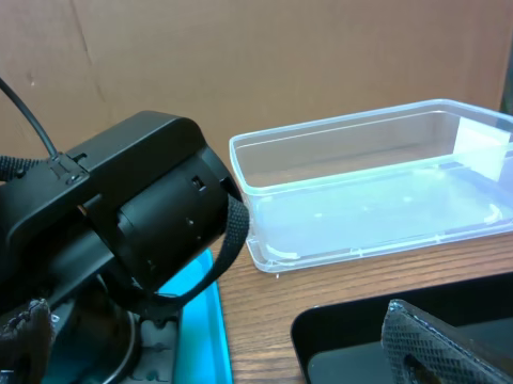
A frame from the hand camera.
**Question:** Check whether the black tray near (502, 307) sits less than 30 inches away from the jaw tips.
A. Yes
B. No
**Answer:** A. Yes

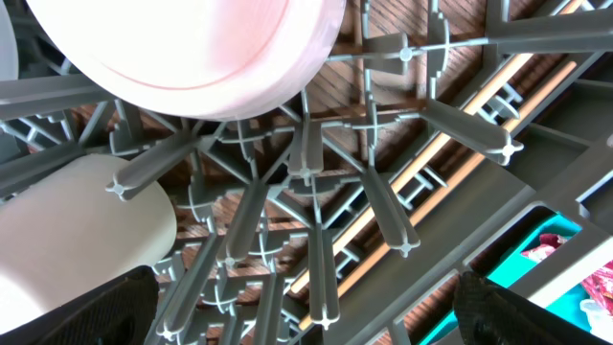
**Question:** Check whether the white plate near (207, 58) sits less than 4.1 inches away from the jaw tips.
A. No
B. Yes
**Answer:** B. Yes

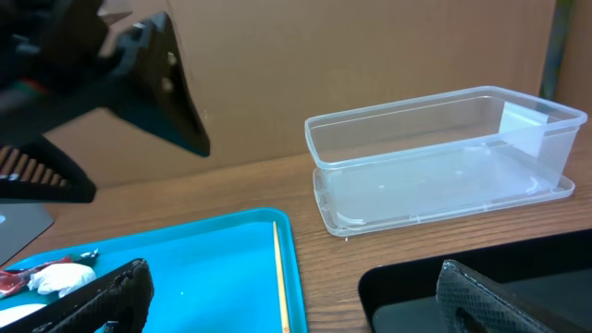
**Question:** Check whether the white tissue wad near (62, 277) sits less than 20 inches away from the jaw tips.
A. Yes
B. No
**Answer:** A. Yes

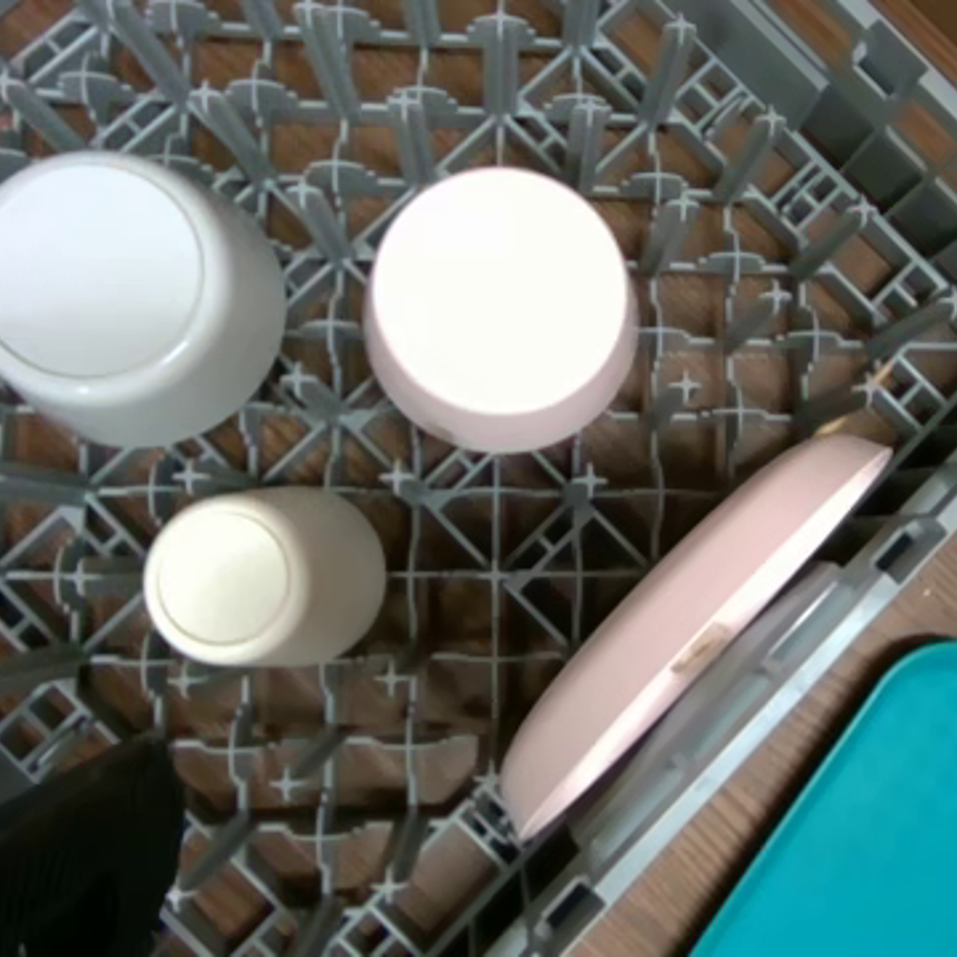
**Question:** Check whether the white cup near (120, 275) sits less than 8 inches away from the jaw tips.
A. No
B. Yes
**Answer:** A. No

